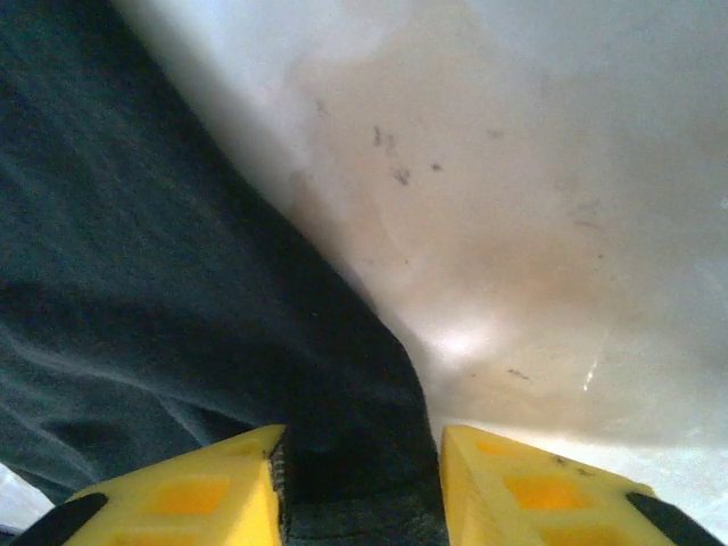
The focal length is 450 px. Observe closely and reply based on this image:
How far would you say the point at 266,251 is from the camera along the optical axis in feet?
0.274

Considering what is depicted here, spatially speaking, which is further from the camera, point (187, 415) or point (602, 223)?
point (187, 415)

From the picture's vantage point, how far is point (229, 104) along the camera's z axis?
0.075 meters

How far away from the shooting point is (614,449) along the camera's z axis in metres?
0.088

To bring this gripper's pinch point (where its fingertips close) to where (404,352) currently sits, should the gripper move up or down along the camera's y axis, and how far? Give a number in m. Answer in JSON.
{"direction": "up", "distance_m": 0.020}

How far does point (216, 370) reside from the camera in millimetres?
101

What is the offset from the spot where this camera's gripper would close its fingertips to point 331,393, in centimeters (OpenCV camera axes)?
(-0.8, -1.1, 0.2)

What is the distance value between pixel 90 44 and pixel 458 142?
0.061 meters

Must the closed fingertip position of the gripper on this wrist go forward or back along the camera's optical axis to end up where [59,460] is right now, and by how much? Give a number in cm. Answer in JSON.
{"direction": "forward", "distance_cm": 8.0}

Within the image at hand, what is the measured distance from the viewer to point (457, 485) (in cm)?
7.9

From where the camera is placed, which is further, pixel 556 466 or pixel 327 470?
pixel 327 470

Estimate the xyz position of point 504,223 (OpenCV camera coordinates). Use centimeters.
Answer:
(2.2, -0.9, 7.0)

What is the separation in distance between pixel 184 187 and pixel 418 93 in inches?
1.78

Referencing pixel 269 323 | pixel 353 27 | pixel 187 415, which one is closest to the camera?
pixel 353 27

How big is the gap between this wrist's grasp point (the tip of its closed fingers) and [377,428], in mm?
4

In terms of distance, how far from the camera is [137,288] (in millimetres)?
99

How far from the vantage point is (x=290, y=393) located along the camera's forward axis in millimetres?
98

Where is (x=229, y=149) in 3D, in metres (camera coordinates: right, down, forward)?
(-0.023, -0.022, 0.078)

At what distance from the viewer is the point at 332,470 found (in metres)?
0.103

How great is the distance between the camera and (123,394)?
130mm

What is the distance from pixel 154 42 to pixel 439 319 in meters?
0.068

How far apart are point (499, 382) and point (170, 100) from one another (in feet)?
0.261

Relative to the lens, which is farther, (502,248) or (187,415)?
(187,415)

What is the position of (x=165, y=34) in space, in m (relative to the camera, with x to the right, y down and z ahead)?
(-0.031, -0.038, 0.070)

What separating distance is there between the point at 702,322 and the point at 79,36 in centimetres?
10.8

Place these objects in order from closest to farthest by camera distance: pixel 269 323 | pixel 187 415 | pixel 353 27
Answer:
pixel 353 27 → pixel 269 323 → pixel 187 415
